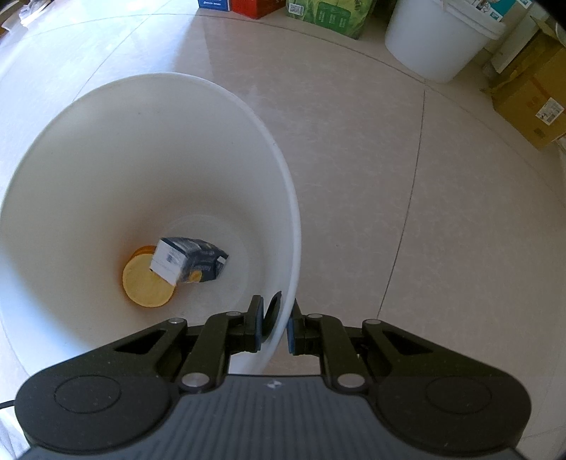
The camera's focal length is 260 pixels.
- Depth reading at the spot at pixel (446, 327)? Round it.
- Roughly 39 cm.
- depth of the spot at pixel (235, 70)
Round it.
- Roughly 45 cm.
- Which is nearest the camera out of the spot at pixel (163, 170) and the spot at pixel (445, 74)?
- The spot at pixel (163, 170).
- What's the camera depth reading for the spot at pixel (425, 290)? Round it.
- Roughly 40 cm.
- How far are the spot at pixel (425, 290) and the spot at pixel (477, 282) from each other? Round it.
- Roughly 13 cm.
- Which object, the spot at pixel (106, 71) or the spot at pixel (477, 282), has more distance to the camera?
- The spot at pixel (106, 71).
